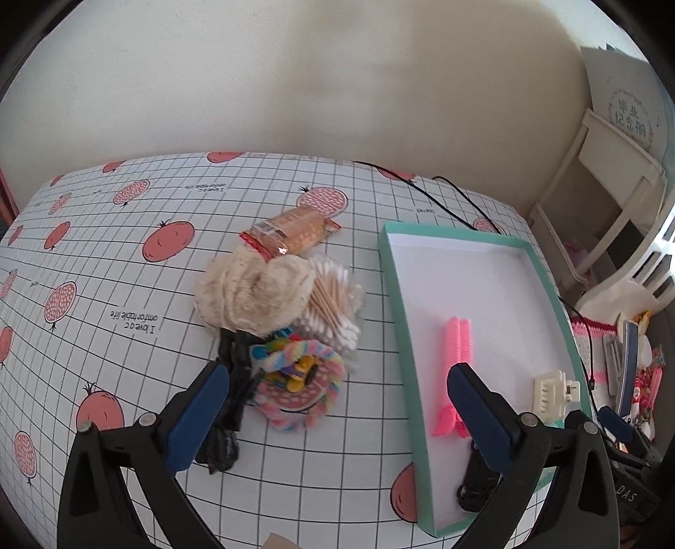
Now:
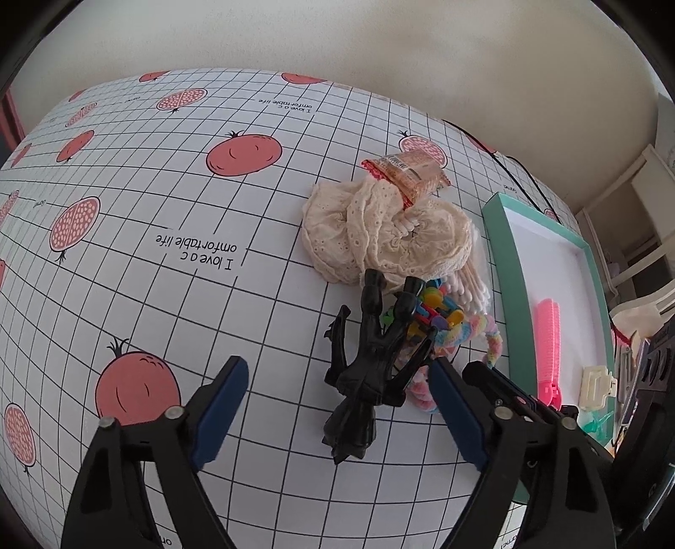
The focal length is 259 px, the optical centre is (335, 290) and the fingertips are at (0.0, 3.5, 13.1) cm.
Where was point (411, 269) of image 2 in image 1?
[257, 324]
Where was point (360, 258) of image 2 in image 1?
[222, 319]
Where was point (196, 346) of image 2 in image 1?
[132, 386]
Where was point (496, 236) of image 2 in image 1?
[386, 267]
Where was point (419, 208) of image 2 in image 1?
[264, 271]
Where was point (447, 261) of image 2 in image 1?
[280, 314]
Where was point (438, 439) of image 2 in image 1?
[314, 465]
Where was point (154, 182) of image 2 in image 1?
[109, 270]
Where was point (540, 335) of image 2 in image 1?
[448, 356]
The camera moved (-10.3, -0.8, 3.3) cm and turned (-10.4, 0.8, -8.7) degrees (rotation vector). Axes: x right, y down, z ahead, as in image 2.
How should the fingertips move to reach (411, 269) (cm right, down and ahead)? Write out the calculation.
Match in image 1: (257, 324)
Lens distortion: small
Corrected for the turn = (257, 324) rotated by (10.4, -0.8, 8.7) degrees = (253, 265)
Disparity in x = 253 − 411 = -158 px
Pixels from centre = 253 − 335 = -82 px
Depth = (focal length × move right − pixels from centre × move ahead) / disparity = (259 × (-10.3) − (-82) × 3.3) / (-158) = (-2667.7 − (-270.6)) / (-158) = -2397.1 / (-158) = 15.2 cm
Right of the camera = (x − centre x) × depth / focal length = (411 − 335) × 15.2 / 259 = 4.5 cm
Down from the camera = (y − centre y) × depth / focal length = (269 − 290) × 15.2 / 259 = -1.2 cm
From the fingertips = (right, down, depth) − fingertips = (4.5, -1.2, 15.2) − (0.0, 3.5, 13.1) = (4.5, -4.7, 2.1) cm
Between the fingers? no
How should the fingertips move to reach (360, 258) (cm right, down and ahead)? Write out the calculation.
Match in image 1: (222, 319)
Lens distortion: too large to triangulate
Estimated depth ≈ 14.7 cm
Right of the camera = (x − centre x) × depth / focal length = (360 − 335) × 14.7 / 259 = 1.4 cm
Down from the camera = (y − centre y) × depth / focal length = (258 − 290) × 14.7 / 259 = -1.8 cm
From the fingertips = (right, down, depth) − fingertips = (1.4, -1.8, 14.7) − (0.0, 3.5, 13.1) = (1.4, -5.3, 1.6) cm
Between the fingers? no
